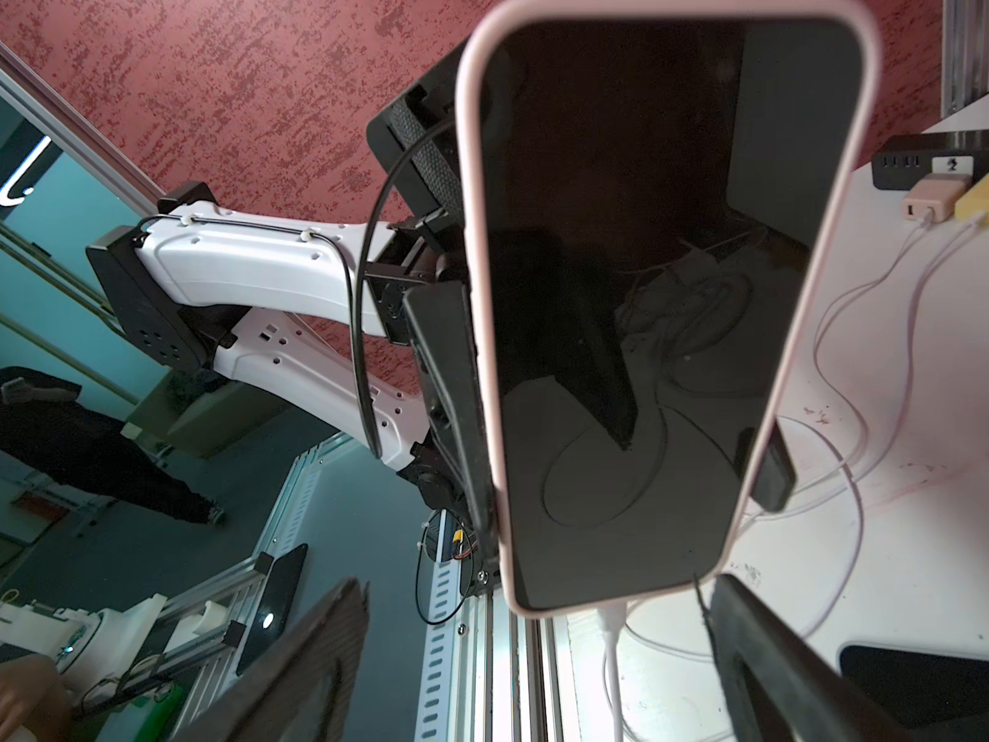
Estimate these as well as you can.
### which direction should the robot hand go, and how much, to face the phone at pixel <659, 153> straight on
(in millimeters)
23 to the right / 86 up

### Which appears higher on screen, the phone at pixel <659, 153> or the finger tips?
the phone at pixel <659, 153>

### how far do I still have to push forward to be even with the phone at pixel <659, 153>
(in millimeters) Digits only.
22

